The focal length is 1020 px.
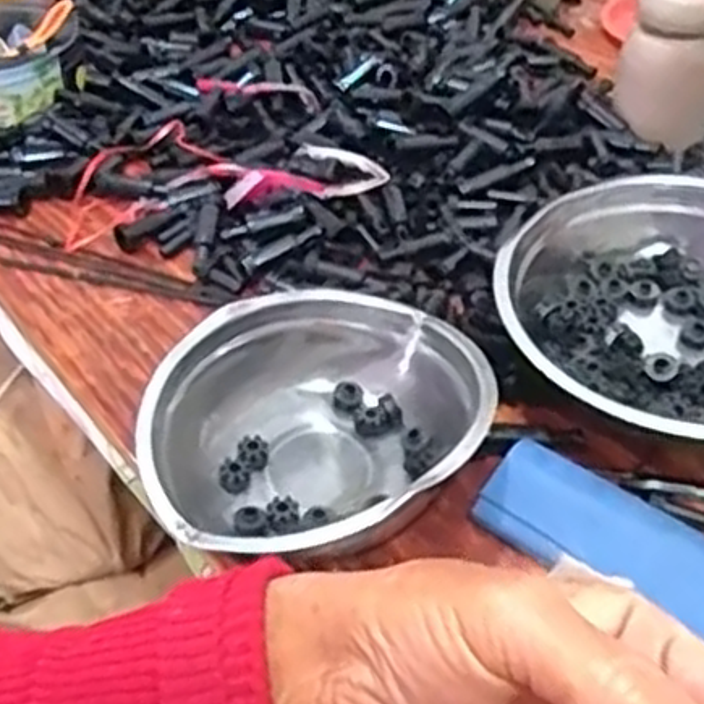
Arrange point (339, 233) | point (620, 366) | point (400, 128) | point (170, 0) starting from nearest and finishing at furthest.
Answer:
point (620, 366) < point (339, 233) < point (400, 128) < point (170, 0)

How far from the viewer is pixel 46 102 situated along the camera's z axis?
0.944 metres

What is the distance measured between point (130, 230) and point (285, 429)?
25.2 centimetres

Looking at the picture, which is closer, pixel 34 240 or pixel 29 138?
pixel 34 240

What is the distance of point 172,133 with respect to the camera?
0.911m

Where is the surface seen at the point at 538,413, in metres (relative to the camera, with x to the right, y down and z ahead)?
(0.118, 0.038, 0.666)

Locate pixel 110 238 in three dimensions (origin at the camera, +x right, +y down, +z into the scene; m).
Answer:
(-0.194, -0.092, 0.802)

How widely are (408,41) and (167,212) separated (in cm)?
33.4

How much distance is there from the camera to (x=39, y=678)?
1.045 ft

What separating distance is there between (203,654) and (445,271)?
49.9cm

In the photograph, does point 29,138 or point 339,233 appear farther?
point 29,138

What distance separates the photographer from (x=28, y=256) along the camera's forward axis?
2.628 ft

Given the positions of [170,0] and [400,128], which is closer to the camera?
[400,128]

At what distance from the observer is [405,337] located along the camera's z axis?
2.157 feet

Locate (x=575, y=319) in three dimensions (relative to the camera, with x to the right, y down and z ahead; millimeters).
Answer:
(145, -22, 681)

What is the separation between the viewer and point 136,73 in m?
0.994

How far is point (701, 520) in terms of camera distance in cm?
59.7

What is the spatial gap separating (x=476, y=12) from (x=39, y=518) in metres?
0.701

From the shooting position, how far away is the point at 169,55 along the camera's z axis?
1032mm

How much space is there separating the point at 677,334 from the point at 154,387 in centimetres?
34.5

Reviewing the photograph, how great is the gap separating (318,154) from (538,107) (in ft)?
0.653

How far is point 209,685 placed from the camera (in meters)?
0.294

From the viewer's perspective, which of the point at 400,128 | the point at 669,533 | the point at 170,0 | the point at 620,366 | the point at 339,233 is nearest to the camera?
the point at 669,533
